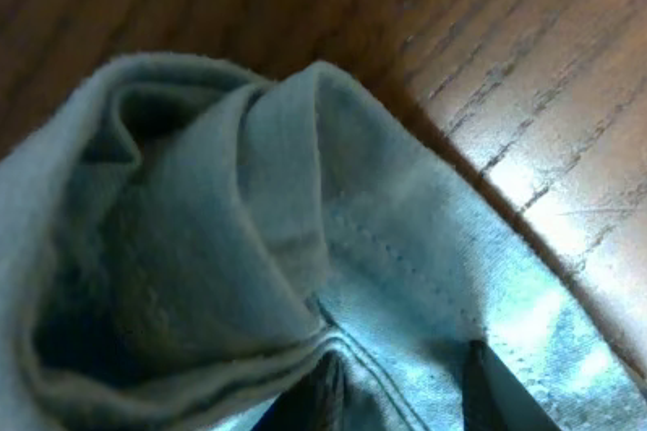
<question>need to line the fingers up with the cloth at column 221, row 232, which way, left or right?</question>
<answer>left</answer>
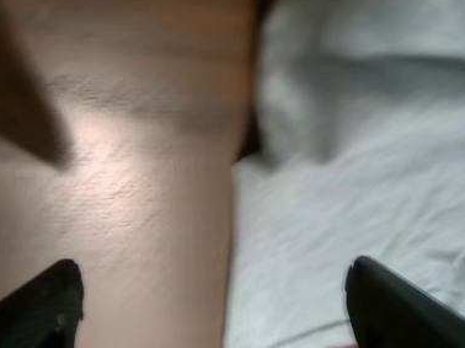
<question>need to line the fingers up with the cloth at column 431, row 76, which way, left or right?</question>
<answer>right</answer>
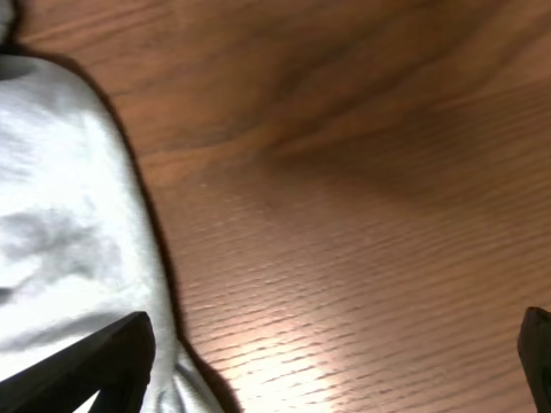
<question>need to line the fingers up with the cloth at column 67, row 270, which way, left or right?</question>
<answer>left</answer>
